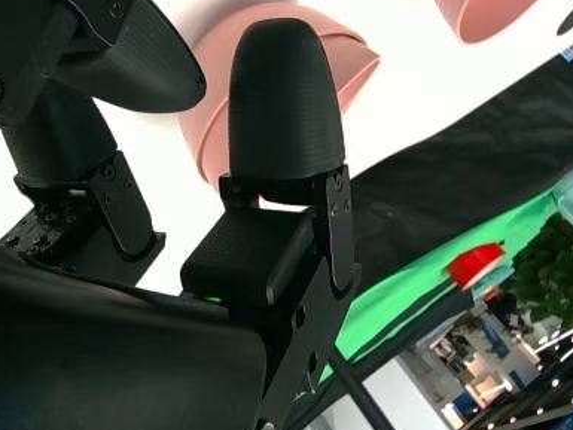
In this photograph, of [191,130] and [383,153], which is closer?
[191,130]

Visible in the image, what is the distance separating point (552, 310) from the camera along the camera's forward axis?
10.955 feet

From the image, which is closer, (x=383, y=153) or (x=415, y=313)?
(x=383, y=153)

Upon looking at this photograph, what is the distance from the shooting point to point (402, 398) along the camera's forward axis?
203.3 cm

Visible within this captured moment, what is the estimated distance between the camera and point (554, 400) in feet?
20.514

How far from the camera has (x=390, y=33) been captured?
466 millimetres

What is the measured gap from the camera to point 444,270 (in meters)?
0.972

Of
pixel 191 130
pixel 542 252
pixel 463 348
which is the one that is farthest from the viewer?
pixel 463 348

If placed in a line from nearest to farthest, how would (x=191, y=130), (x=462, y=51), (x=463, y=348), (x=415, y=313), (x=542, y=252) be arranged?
(x=191, y=130), (x=462, y=51), (x=415, y=313), (x=542, y=252), (x=463, y=348)

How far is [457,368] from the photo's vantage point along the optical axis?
6.308 m

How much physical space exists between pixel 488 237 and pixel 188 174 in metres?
0.661

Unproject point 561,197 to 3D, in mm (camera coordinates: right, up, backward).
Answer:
(470, 31, -1000)

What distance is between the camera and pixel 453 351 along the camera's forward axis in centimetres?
630.6

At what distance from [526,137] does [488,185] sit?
0.371 ft

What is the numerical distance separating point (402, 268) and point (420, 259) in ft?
0.105

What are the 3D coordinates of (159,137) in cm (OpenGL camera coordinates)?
(-8.1, 5.0, -37.5)

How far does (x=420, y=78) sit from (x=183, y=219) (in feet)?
0.881

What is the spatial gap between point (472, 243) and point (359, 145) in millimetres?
417

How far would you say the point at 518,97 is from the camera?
971 mm

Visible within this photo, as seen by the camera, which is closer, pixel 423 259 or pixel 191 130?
pixel 191 130

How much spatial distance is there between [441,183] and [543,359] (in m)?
6.323

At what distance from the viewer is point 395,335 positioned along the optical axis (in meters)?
1.148

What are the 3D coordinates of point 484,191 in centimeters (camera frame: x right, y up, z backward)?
(31.4, 3.8, -93.1)
